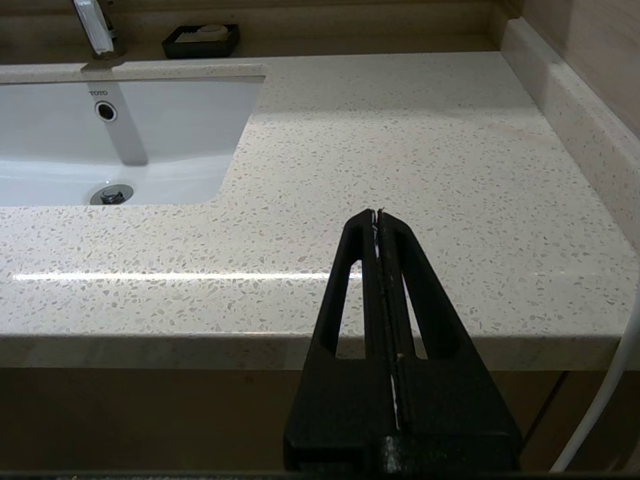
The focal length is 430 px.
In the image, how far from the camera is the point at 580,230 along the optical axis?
281 mm

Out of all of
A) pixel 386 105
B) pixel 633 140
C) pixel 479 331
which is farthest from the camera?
pixel 386 105

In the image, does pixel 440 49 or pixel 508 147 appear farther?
pixel 440 49

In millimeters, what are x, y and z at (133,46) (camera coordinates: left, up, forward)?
(267, 279, 633)

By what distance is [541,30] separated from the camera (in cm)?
43.4

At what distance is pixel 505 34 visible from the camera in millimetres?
502

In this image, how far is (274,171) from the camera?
1.205 ft

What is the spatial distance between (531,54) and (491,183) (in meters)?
0.194

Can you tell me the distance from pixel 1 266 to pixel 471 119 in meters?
0.399

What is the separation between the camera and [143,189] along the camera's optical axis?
23.83 inches

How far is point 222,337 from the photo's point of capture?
24.7 centimetres

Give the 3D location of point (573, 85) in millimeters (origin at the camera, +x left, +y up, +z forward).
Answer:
(-214, 130, 349)

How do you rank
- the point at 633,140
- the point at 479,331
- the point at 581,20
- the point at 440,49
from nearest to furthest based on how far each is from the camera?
the point at 479,331 → the point at 633,140 → the point at 581,20 → the point at 440,49

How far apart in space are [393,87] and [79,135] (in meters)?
0.463

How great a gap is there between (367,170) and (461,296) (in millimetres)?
145

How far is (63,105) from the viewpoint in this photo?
24.26 inches

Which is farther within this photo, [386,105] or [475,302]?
[386,105]

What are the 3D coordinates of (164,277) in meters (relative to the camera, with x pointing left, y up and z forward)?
(0.100, -0.024, 0.284)

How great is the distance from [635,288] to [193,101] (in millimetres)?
539

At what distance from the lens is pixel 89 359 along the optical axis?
0.272m

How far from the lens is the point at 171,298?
0.269 metres

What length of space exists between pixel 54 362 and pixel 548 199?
1.154ft

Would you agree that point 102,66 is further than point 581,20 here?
Yes
